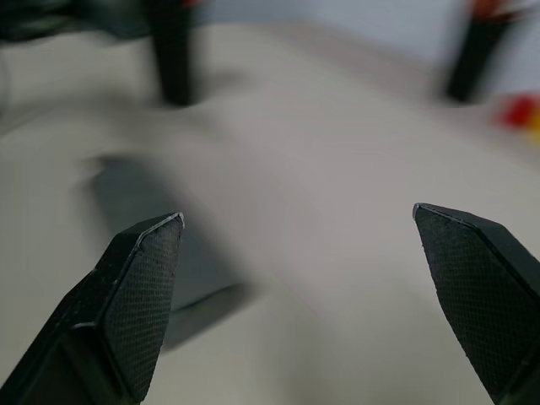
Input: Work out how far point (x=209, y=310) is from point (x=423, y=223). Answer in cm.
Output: Estimated: 14.3 cm.
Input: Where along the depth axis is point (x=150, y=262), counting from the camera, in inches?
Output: Close to 3.0 in.
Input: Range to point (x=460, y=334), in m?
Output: Roughly 0.077 m from the viewpoint.
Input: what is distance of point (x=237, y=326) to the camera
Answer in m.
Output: Somewhere near 0.193 m.
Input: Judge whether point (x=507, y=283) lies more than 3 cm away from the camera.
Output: yes
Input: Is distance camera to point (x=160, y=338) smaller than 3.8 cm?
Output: no
